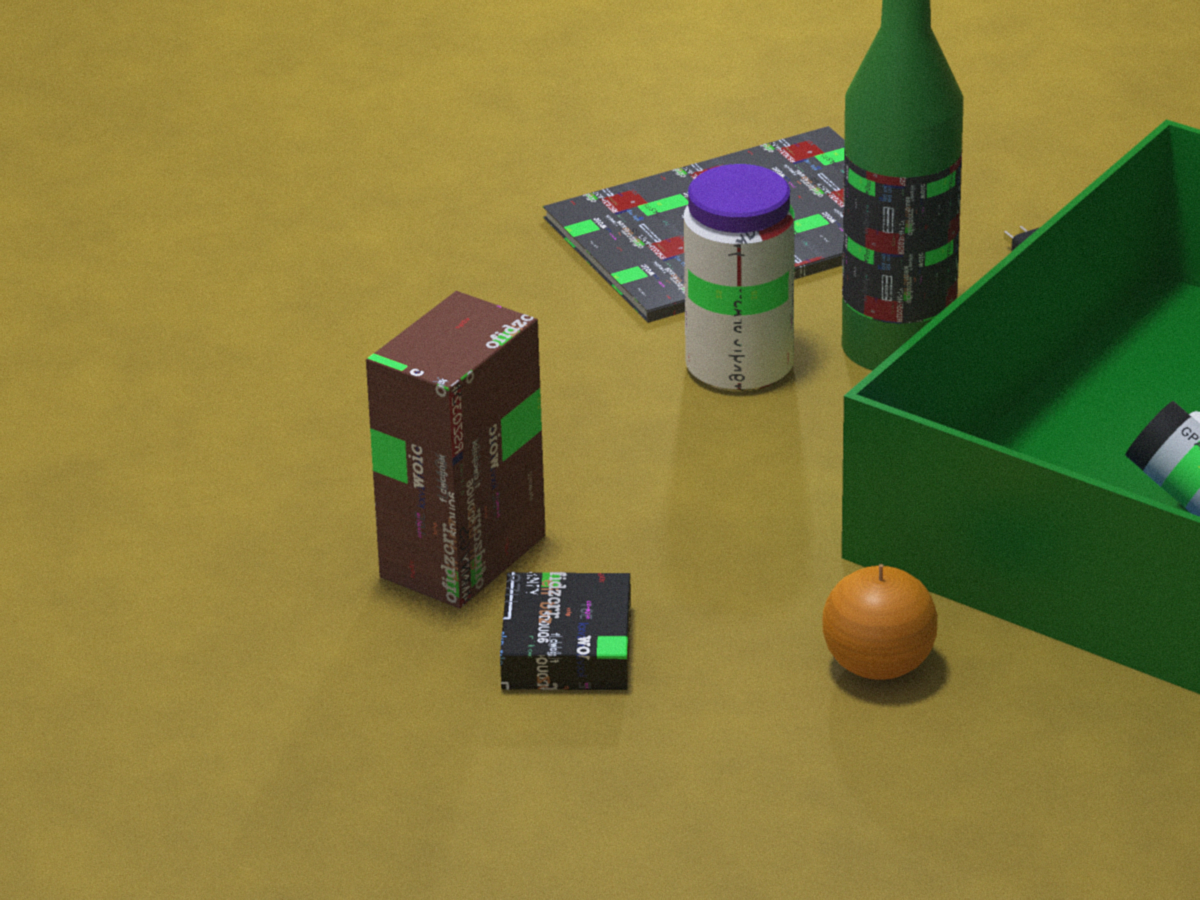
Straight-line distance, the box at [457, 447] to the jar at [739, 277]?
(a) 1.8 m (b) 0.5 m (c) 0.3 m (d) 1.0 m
(c) 0.3 m
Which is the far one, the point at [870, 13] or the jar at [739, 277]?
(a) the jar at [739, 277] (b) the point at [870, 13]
(b) the point at [870, 13]
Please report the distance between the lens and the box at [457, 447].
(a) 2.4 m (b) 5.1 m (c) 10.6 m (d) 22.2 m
(a) 2.4 m
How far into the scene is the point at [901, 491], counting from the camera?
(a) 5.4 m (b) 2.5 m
(b) 2.5 m
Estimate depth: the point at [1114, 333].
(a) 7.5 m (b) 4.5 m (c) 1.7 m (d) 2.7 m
(d) 2.7 m
